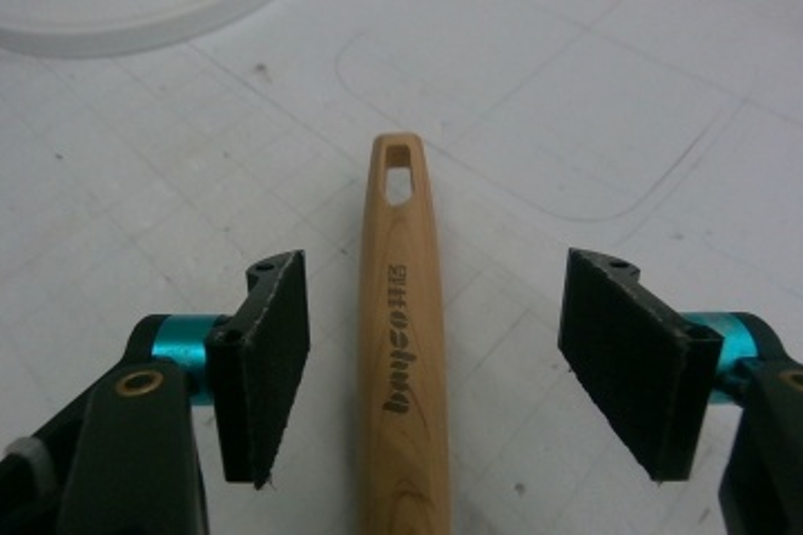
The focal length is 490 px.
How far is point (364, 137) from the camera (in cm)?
19.2
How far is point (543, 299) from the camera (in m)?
0.152
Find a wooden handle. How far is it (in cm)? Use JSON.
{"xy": [404, 420], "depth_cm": 11.5}
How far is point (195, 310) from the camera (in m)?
0.156
